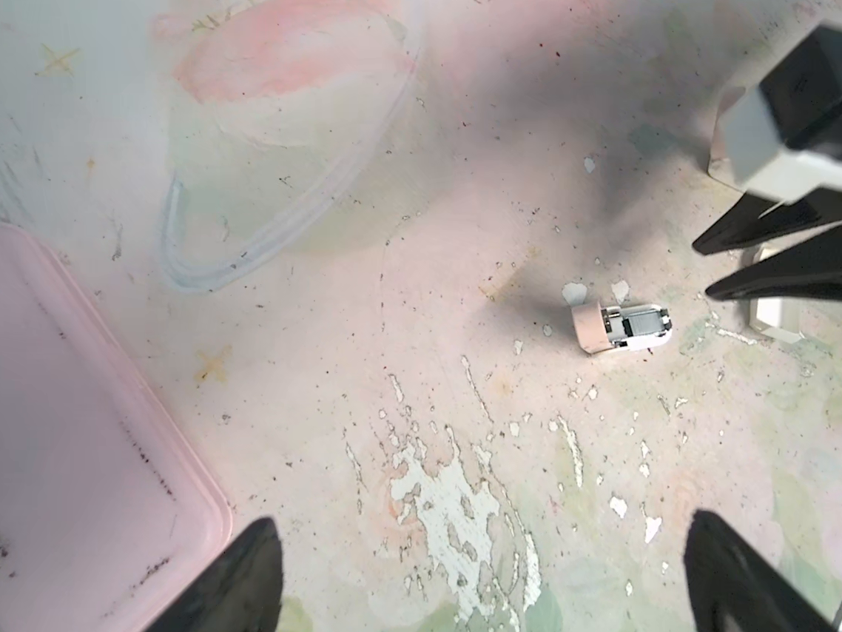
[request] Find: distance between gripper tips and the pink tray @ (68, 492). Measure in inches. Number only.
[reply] 9.7
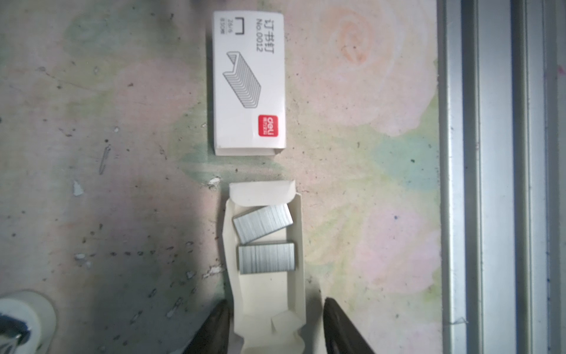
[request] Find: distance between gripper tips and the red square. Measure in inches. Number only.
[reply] 3.0
